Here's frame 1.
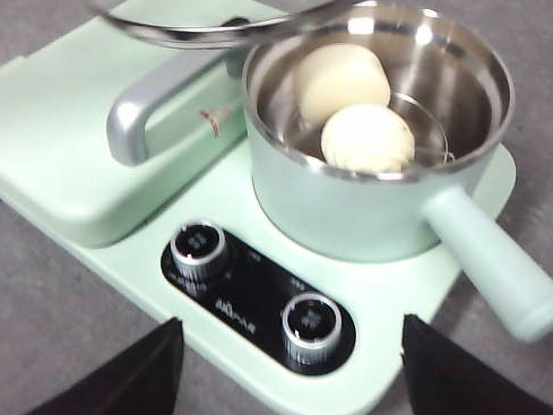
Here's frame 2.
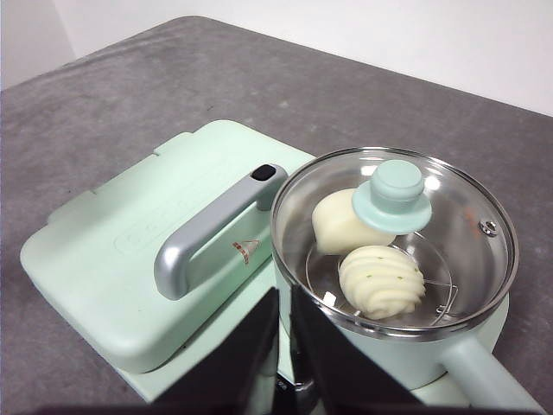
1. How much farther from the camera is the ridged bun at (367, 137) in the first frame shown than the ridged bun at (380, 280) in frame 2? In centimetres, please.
4.0 centimetres.
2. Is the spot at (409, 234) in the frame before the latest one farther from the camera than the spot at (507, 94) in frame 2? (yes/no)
No.
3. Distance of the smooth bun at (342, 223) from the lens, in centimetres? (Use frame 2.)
~29.2 centimetres.
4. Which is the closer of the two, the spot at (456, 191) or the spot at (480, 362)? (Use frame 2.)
The spot at (480, 362).
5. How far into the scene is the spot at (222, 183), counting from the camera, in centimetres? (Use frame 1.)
~36.2 centimetres.
